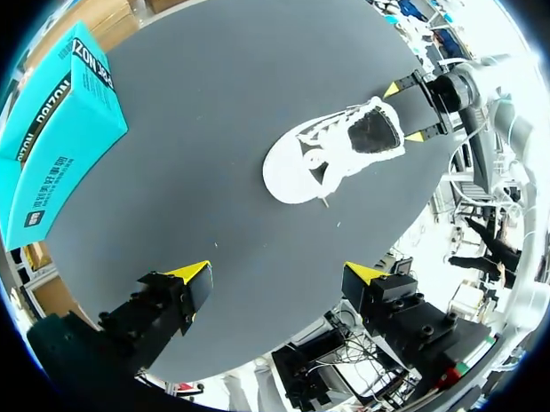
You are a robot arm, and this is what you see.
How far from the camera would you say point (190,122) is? roughly 237 millimeters
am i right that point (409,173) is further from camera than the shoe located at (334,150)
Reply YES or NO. YES
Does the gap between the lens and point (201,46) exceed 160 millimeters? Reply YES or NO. YES
